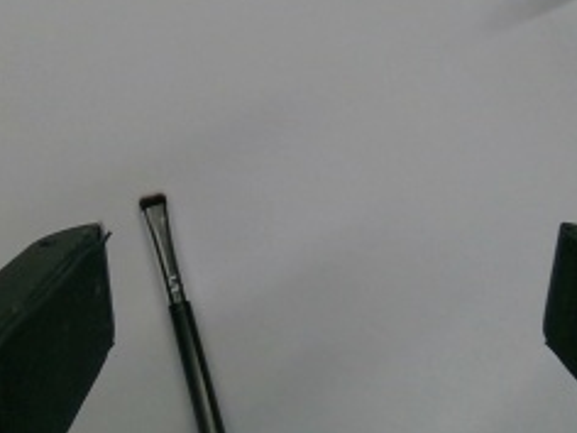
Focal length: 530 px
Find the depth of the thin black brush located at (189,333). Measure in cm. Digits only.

17.0

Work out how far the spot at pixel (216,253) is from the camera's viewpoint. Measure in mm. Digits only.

190

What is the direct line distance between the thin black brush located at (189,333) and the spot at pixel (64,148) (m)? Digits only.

0.097

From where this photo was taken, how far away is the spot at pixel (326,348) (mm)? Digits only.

172

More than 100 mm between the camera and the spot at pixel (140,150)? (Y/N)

Y

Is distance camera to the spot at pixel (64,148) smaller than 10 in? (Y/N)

Y

